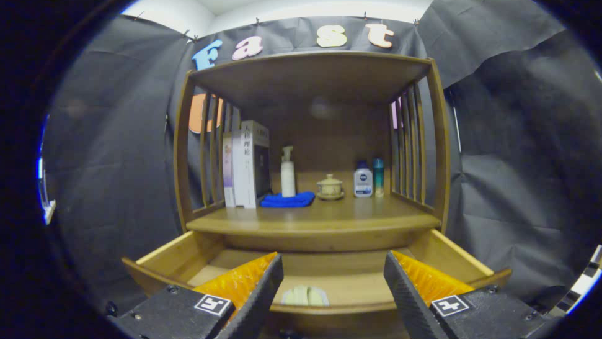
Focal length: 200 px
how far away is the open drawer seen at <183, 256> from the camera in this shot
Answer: 0.313 m
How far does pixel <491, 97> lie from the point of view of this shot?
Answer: 0.515 m
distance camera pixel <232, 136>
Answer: 0.544 m
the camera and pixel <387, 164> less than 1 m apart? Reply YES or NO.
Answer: YES
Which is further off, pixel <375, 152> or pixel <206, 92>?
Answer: pixel <375, 152>
